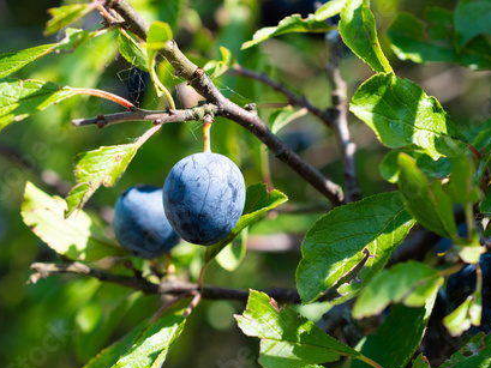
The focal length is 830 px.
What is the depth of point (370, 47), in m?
0.124
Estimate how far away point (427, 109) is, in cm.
12.1
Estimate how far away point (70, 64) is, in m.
0.186
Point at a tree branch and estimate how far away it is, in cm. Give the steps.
Pixel: (157, 288)
Edge pixels: (33, 269), (299, 300)
Apparent span = √((299 − 33)² + (300 − 269)²) = 268 px
Physical span ≈ 4.9 cm
Depth = focal length × physical span ÷ apparent span = 830 × 4.9 ÷ 268 = 15.2 cm
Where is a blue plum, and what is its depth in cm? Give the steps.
Pixel: (204, 198)
Edge pixels: (196, 243), (211, 154)
Apparent span = √((211 − 196)² + (243 − 154)²) = 90 px
Physical span ≈ 1.4 cm
Depth = focal length × physical span ÷ apparent span = 830 × 1.4 ÷ 90 = 12.9 cm
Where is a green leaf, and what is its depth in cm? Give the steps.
Pixel: (287, 337)
Edge pixels: (235, 315), (358, 356)
Apparent span = √((358 − 235)² + (356 − 315)²) = 130 px
Physical span ≈ 1.8 cm
Depth = focal length × physical span ÷ apparent span = 830 × 1.8 ÷ 130 = 11.5 cm
